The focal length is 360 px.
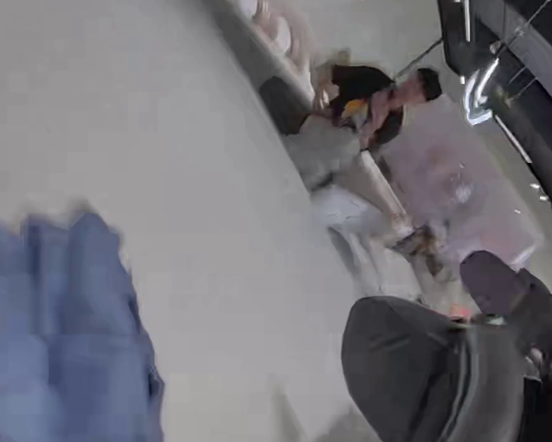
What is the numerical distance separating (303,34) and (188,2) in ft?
9.59

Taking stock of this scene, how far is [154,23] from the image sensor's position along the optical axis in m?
0.57

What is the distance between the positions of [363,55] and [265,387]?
5.19m

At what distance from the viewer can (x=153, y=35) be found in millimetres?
534

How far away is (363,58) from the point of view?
4.82 metres

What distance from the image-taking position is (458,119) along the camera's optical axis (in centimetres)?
662.0

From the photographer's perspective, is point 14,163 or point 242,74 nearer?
point 14,163

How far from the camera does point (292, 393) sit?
15.77 inches

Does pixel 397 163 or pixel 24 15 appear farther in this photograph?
pixel 397 163

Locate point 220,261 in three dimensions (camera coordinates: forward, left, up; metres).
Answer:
(0.393, 0.059, -0.046)

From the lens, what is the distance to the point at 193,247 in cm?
35.8

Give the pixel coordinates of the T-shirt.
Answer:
(22, 336)

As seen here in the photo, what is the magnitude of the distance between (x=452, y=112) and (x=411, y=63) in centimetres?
177.9

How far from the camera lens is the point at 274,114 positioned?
1.98 metres

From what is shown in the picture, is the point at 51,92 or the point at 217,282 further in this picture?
the point at 217,282

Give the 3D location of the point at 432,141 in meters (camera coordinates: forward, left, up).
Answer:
(7.018, -3.309, 1.438)

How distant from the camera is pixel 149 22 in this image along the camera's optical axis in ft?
1.79

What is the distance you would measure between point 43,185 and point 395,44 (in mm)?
5659
